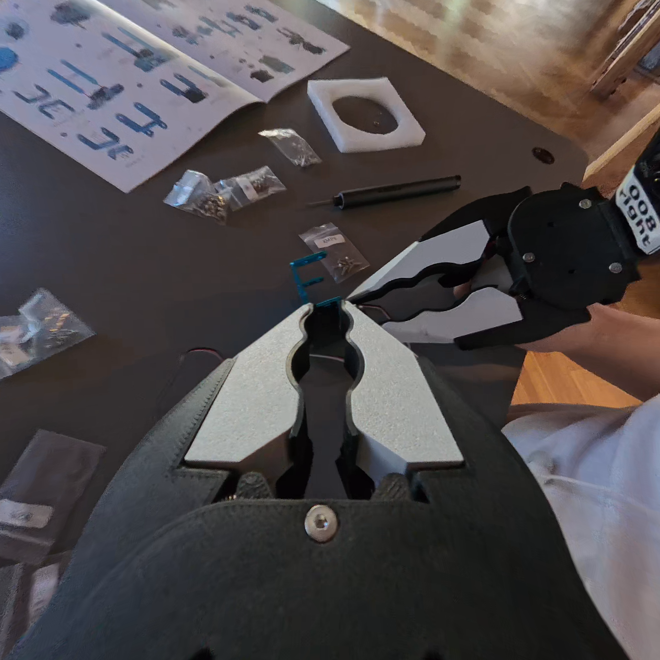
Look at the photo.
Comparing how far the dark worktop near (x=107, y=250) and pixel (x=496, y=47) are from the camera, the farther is pixel (x=496, y=47).
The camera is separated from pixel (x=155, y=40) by 33.3 centimetres.
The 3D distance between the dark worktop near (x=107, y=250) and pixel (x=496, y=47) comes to 430.3 centimetres.
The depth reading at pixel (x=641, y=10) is 341.7 centimetres.
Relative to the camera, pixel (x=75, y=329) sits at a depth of 19.7 centimetres.
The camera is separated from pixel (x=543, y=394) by 139.1 centimetres.
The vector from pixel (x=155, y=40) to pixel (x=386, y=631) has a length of 53.5 centimetres.
